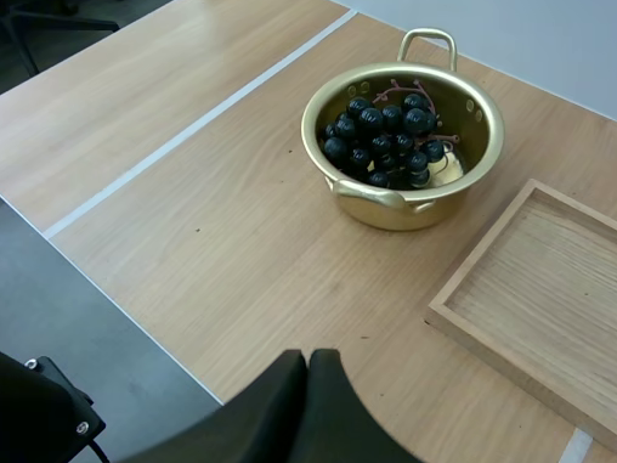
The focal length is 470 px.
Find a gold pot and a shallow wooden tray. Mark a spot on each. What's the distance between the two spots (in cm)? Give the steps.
Gold pot: pixel (471, 118), depth ≈ 42.4 cm
Shallow wooden tray: pixel (604, 322), depth ≈ 35.3 cm
Difference in the image plane ≈ 19.1 cm
Depth difference = 42.4 - 35.3 = 7.1 cm
Total distance = √(difference in the image plane² + depth difference²) = √(19.1² + 7.1²) = 20.4 cm
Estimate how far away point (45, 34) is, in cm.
186.5
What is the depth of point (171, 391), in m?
1.107
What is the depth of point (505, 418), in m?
0.323
